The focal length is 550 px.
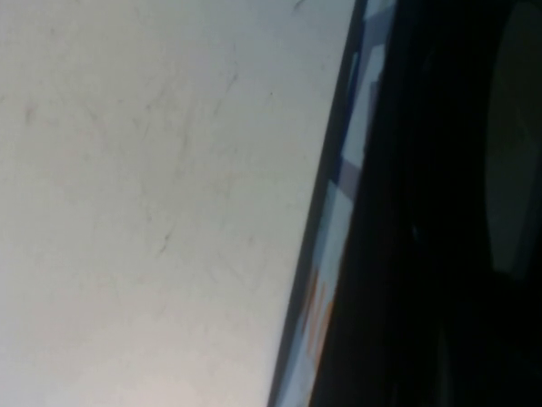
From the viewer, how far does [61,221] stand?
158 millimetres

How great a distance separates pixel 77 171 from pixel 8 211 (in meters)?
0.023

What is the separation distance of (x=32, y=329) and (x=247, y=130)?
8.7 centimetres

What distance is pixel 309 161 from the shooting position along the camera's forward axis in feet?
0.524

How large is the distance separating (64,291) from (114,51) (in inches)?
2.78

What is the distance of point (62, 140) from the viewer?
154mm

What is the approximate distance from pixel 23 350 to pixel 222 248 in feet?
0.222

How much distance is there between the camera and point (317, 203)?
0.162m

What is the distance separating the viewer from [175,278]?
0.540 ft

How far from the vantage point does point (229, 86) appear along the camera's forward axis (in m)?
0.155

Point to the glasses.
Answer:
(520,137)

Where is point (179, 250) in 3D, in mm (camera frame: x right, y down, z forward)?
(-27, 14, 163)

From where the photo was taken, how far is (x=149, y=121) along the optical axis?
0.506 feet

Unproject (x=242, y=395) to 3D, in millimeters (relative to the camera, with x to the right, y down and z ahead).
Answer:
(-9, 60, 173)

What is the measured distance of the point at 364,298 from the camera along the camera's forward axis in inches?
5.23
